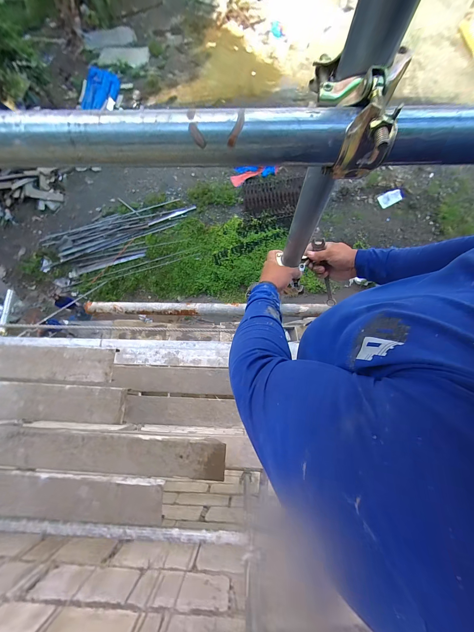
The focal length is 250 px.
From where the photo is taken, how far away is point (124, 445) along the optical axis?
1038mm

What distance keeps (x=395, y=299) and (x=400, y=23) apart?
25.9 cm

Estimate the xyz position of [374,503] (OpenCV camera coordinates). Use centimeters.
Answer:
(6.9, 9.4, 12.5)

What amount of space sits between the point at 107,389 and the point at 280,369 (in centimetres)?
104.5

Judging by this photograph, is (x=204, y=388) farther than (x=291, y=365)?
Yes

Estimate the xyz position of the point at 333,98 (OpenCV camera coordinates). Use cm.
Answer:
(9.6, -21.8, 24.8)

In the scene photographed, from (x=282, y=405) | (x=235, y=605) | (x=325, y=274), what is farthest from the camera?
(x=235, y=605)

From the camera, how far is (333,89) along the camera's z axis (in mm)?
248

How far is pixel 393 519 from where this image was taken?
0.379 ft

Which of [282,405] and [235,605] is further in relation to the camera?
[235,605]

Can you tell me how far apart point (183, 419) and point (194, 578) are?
2.160 ft

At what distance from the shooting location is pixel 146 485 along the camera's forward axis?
38.36 inches

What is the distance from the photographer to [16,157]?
0.248 m

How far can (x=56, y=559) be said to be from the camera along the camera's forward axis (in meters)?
1.173

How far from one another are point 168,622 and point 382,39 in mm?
1543

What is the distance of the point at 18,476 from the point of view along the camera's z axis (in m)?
1.002

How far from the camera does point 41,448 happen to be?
3.383 ft

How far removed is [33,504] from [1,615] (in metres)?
0.344

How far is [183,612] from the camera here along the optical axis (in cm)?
92.8

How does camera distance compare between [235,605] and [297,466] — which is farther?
[235,605]

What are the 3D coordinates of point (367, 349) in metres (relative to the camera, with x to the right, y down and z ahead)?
(0.113, 0.029, 0.214)

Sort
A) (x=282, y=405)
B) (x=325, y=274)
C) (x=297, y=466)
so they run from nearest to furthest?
(x=297, y=466), (x=282, y=405), (x=325, y=274)

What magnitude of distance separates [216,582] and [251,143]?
1575 millimetres
